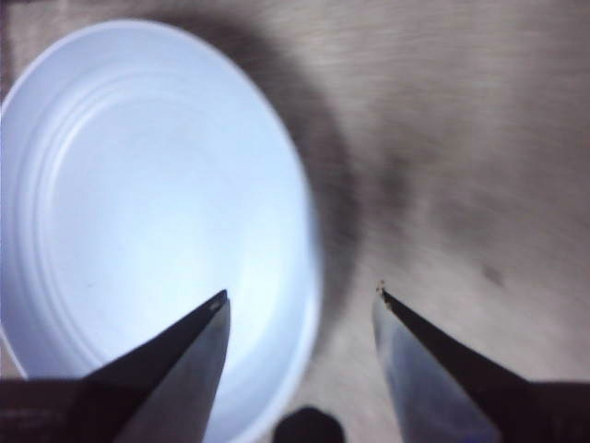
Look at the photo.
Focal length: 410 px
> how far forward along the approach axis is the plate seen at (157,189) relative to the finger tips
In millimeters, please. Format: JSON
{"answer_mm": 95}
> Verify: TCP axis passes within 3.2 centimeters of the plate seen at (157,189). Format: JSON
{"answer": false}
